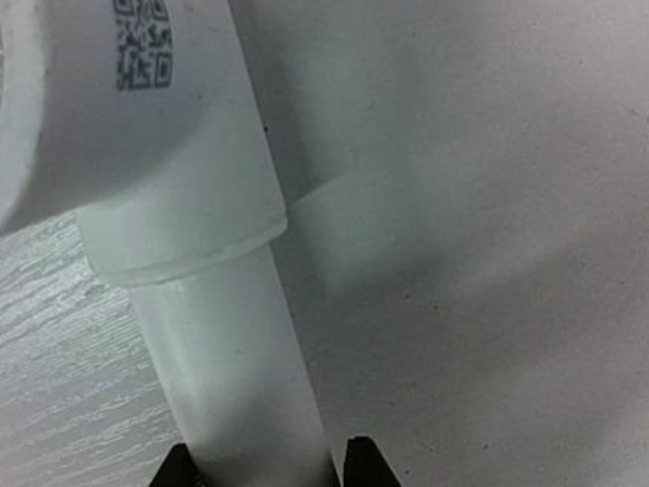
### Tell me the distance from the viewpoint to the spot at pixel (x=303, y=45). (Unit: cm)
9.5 centimetres

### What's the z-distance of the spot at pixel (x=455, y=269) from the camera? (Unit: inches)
4.2 inches

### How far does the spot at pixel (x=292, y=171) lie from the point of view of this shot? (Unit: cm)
9.9 centimetres

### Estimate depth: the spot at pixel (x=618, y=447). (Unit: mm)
125 millimetres

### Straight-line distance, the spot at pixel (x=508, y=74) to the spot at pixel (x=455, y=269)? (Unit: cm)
4.3 centimetres

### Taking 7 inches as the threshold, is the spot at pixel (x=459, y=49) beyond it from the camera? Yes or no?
no

